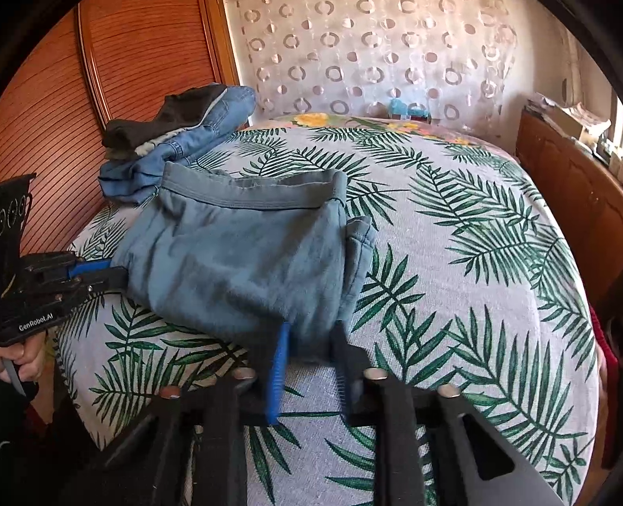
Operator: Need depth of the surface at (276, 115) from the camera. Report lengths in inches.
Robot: I'd say 93.4 inches.
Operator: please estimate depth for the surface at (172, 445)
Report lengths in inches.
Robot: Maybe 1.9 inches.
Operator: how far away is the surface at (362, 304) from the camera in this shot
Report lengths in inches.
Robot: Estimated at 6.5 inches.
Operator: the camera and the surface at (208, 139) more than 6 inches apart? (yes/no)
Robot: Yes.
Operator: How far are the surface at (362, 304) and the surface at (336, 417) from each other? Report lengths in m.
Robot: They're about 0.075 meters apart.
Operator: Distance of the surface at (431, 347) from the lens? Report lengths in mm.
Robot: The camera is 138 millimeters from the surface at (431, 347).
